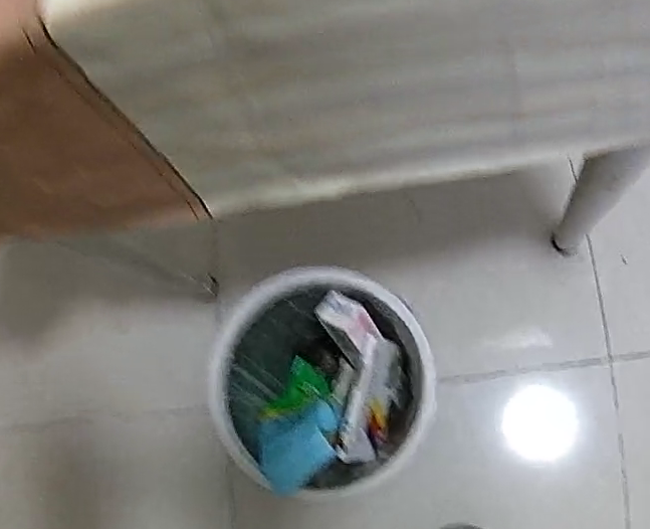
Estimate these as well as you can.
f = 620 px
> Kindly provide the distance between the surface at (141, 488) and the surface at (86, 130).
~71.7 centimetres.
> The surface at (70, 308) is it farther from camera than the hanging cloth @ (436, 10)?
Yes.
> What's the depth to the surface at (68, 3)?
~25.8 centimetres.
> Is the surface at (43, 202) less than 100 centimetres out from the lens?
Yes.
